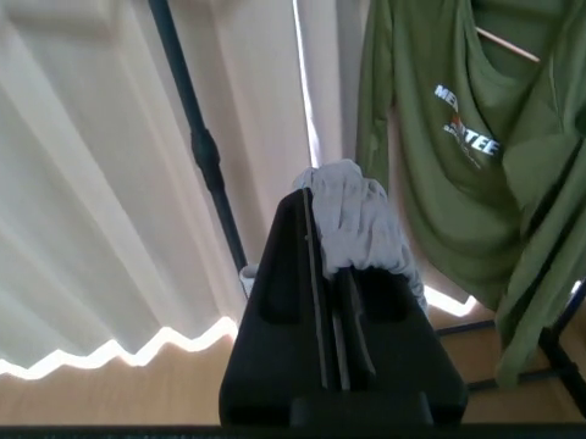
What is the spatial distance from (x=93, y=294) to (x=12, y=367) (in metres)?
0.575

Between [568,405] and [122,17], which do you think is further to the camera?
[568,405]

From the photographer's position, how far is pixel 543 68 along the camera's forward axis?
455mm

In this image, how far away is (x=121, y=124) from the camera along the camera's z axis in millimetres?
717

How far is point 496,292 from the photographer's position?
71.9 centimetres

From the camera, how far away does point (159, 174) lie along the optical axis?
2.694 ft

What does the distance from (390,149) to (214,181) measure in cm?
37.1

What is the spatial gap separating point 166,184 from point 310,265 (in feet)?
2.657

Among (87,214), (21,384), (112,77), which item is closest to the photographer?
(112,77)

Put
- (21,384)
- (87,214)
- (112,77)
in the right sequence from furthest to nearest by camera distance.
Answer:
1. (21,384)
2. (87,214)
3. (112,77)

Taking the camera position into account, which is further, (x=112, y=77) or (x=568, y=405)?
(x=568, y=405)

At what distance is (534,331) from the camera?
0.635m

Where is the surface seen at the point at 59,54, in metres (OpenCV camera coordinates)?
(-0.356, -0.252, 0.600)

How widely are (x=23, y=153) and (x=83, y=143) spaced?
156 mm

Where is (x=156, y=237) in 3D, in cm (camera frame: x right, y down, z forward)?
(-31.2, 4.0, 91.0)

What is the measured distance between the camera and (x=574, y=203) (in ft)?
1.565

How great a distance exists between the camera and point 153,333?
129.5cm

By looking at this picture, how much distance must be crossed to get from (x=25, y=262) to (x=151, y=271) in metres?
0.279

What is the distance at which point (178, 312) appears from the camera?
1146 mm

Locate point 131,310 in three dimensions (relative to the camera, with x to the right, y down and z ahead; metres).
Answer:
(-0.478, 0.268, 1.170)

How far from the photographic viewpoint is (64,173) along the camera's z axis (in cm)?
77.2

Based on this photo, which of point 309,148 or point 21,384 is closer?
point 309,148

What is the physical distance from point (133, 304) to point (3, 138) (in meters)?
0.600
